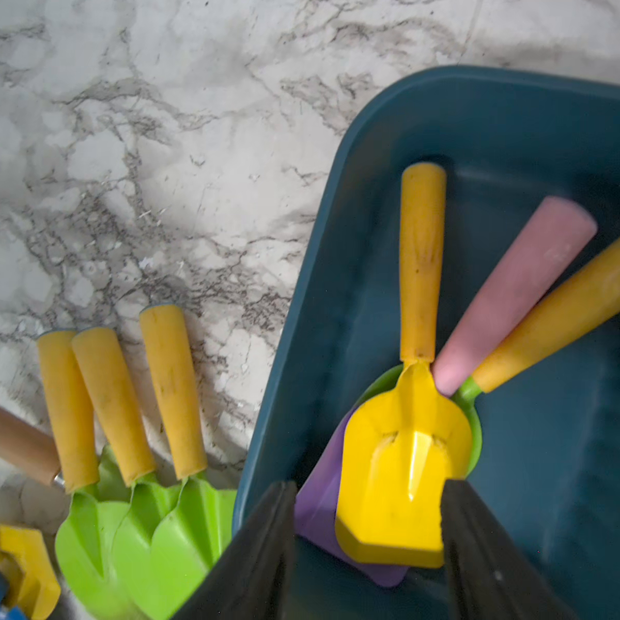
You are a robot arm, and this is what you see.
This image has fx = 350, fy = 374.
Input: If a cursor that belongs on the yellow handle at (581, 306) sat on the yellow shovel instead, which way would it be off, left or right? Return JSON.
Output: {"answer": "left"}
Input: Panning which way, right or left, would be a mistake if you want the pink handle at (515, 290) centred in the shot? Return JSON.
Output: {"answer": "left"}
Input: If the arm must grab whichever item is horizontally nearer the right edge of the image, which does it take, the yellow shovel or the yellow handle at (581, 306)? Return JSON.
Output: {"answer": "the yellow handle"}
